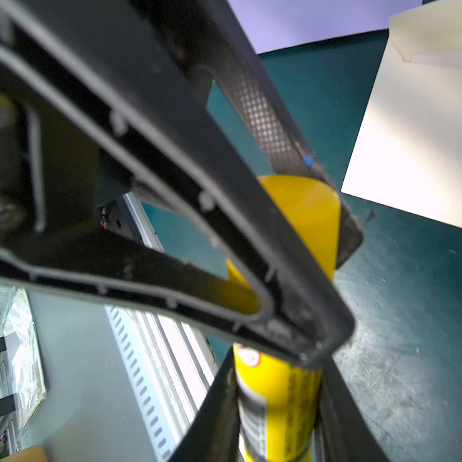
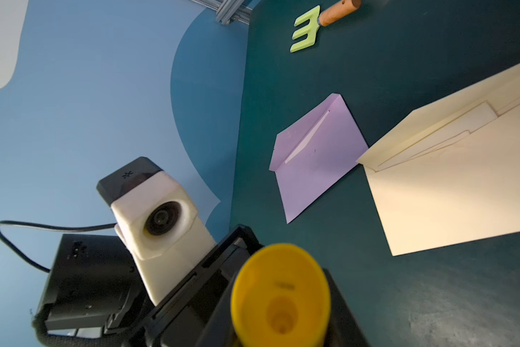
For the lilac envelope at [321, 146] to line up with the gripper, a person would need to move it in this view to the left.
